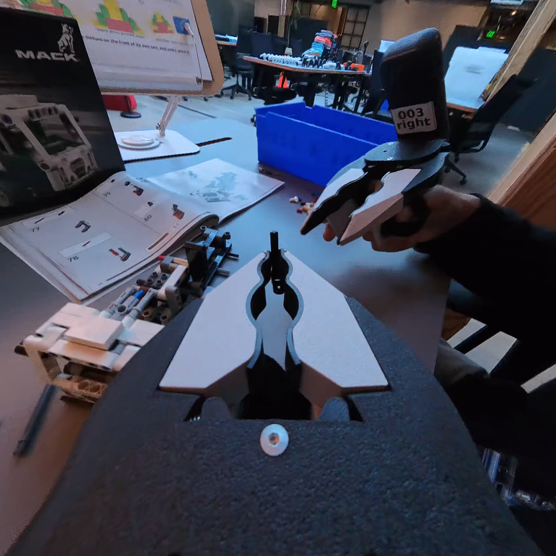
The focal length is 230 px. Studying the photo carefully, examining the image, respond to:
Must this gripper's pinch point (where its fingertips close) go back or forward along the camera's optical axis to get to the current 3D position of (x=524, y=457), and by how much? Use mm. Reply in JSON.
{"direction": "forward", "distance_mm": 43}

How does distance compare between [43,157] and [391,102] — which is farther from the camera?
[43,157]

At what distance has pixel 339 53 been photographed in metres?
3.88

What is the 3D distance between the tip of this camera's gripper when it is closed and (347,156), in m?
0.36

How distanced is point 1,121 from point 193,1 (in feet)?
1.31

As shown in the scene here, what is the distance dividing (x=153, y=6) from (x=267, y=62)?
3.06 m

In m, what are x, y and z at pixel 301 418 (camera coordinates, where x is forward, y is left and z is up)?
(0.179, -0.018, -0.108)

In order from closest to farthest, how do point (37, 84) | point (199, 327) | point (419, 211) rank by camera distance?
point (199, 327) < point (419, 211) < point (37, 84)

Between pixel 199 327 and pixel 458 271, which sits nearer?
pixel 199 327

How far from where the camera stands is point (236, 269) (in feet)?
0.94

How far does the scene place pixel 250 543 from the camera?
0.04 meters

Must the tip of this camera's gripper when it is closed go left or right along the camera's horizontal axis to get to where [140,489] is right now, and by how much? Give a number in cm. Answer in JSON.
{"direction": "left", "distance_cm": 2.5}

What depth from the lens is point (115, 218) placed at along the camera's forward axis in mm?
310

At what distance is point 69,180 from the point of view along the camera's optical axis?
0.32m

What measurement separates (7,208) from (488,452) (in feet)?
1.92

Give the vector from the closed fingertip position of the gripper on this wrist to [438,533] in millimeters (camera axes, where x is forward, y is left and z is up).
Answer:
(-114, -26, -57)

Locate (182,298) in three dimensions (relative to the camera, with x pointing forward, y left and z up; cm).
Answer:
(21.6, 8.8, -1.9)

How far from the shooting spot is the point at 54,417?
161 millimetres

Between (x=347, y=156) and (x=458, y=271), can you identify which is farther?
(x=347, y=156)

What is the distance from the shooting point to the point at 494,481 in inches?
7.56

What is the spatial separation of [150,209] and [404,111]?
12.49 inches

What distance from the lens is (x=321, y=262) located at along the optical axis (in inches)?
12.43

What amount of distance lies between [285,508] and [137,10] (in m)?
0.62

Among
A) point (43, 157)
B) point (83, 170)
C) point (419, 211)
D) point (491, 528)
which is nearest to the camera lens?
point (491, 528)

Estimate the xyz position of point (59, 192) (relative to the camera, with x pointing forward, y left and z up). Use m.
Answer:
(0.322, 0.301, 0.118)

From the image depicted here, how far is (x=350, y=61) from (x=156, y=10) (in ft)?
17.58

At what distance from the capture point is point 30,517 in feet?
0.42
